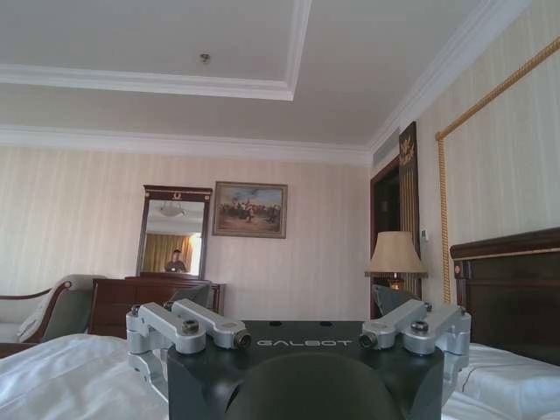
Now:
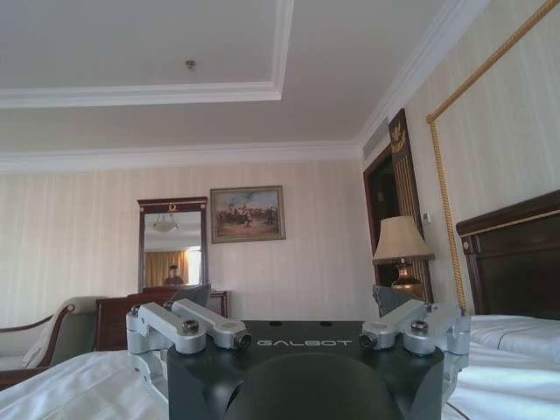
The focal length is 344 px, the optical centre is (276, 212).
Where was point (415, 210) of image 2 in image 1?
[414, 226]
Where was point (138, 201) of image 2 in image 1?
[144, 186]
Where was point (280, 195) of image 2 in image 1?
[284, 194]
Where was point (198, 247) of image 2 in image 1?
[200, 235]
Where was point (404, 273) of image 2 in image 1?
[396, 288]
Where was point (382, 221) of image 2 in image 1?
[380, 234]
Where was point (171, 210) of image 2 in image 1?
[175, 198]
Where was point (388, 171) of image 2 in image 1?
[394, 182]
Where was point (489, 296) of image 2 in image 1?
[474, 323]
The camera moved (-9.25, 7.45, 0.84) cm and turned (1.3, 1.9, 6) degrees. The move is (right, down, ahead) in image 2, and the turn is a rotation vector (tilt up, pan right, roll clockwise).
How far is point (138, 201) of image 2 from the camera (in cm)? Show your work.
Same point in image 1: (144, 186)
Lens distortion: small
Corrected for the turn = (144, 186) rotated by (-1.3, -1.9, -6) degrees = (129, 208)
Disparity in x = 129 − 138 = -9 px, too small to triangulate
Estimated depth ≈ 360.0 cm
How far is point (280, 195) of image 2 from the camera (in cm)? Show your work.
Same point in image 1: (284, 194)
Lens distortion: small
Corrected for the turn = (284, 194) rotated by (-1.3, -1.9, -6) degrees = (271, 202)
Disparity in x = 271 − 280 = -9 px, too small to triangulate
Estimated depth ≈ 380.4 cm
